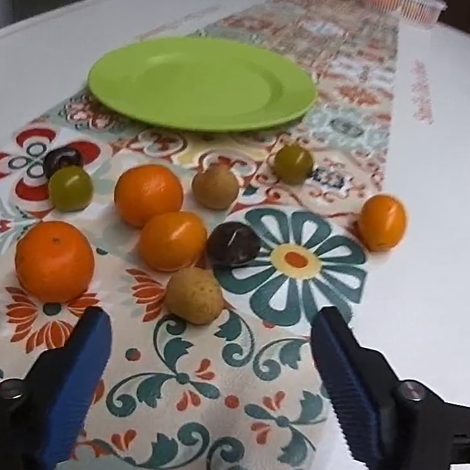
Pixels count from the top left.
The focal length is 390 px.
Is the small brown round fruit at (213, 186) narrow enough to fit between the fingers when they open to 2 inches? Yes or no? yes
The tangerine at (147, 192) stays put while the green plate at (196, 84) is moved to it. Is that move closer to the camera or farther from the camera? closer
To bring the small brown round fruit at (213, 186) over to the green plate at (196, 84), does the robot need to move it down or up in the image? up
compared to the green plate at (196, 84), is the small brown round fruit at (213, 186) farther from or closer to the camera? closer
Compared to the green plate at (196, 84), is the tangerine down or up on screen? down
Would moving the tangerine left or right bring it to the horizontal centre of the image? right
